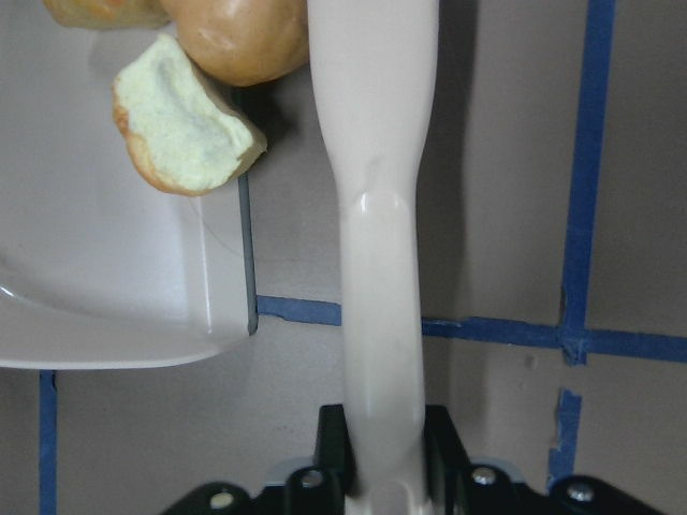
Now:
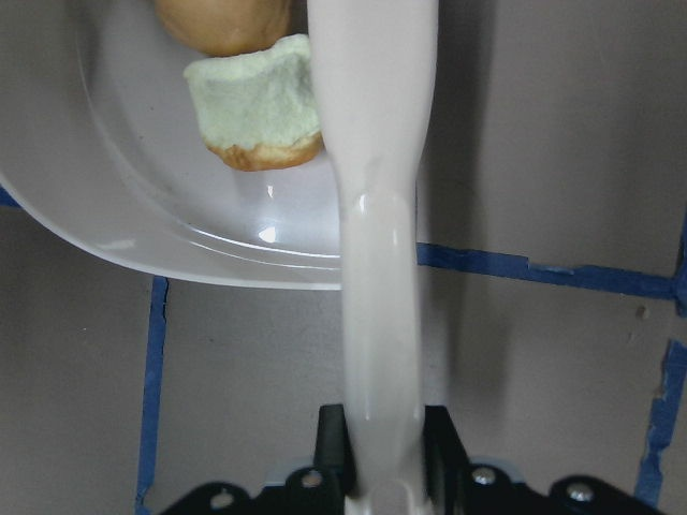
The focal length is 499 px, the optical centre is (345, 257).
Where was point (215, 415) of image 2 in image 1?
[114, 487]
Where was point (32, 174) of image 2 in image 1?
out of view
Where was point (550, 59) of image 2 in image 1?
hidden
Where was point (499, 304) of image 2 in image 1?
hidden
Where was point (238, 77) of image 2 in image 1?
moved
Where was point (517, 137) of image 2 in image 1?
hidden
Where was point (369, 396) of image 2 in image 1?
moved
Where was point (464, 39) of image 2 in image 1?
hidden
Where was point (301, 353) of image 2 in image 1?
[197, 419]
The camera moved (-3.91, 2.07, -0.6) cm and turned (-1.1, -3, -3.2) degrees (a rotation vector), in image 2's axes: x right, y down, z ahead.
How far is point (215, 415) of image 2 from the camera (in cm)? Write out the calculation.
Match in image 1: (114, 487)
Lens distortion: small
With the camera's turn undone = (114, 487) rotated by (1.1, 3, 3.2) degrees = (135, 458)
Shift in x = 135 - 215 = -80 px
Pixels from centre = 135 - 345 = -210 px
Depth = (focal length * move right - pixels from centre * move ahead) / shift = (499 * (-3.91) - (-210) * (-0.6)) / (-80) = (-1951.09 - 126) / (-80) = -2077.09 / (-80) = 26.0 cm
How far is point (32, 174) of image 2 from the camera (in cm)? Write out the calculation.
Match in image 1: out of view, so can't triangulate
Depth ~ 20.3 cm
